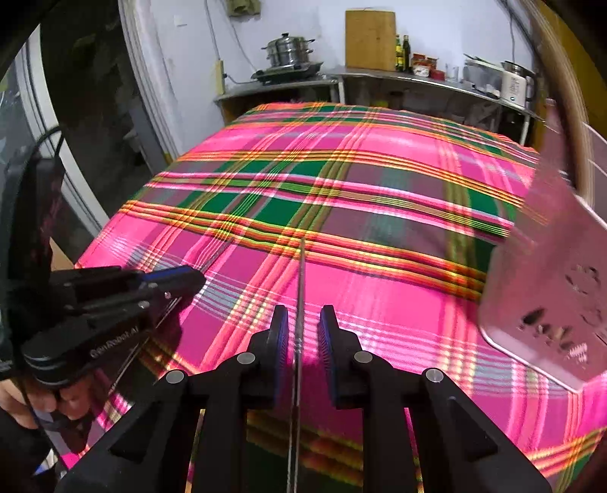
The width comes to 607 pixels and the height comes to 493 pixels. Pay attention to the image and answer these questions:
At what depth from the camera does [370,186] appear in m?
0.219

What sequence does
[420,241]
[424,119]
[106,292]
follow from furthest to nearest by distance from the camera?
[424,119] > [420,241] > [106,292]

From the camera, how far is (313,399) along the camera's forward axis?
10.9 centimetres

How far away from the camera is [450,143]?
27.8 cm

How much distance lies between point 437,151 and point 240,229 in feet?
0.893

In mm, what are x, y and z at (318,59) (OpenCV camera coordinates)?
(115, -1259, 1116)

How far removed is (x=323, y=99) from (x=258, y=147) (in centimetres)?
94.1

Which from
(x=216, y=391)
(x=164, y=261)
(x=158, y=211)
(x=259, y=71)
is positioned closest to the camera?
(x=216, y=391)

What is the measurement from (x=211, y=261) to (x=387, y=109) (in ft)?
1.533

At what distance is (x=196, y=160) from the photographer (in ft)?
1.126

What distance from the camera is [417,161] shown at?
0.240 metres

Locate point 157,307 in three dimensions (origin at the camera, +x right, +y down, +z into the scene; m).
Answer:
(-0.085, 0.031, 0.118)

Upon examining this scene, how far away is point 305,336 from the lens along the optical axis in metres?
0.135

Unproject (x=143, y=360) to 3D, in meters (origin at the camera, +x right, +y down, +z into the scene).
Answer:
(-0.119, 0.081, 0.134)

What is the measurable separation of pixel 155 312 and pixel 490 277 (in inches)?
8.99

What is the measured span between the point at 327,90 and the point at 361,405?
4.087 ft

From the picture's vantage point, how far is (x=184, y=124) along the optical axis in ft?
3.331

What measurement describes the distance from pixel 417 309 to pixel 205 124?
4.638 feet

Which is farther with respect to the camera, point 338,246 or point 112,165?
point 112,165

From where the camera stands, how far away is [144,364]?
0.435 ft

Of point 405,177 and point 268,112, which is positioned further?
point 268,112

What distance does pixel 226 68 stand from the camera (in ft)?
3.420

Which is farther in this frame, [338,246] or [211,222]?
[211,222]
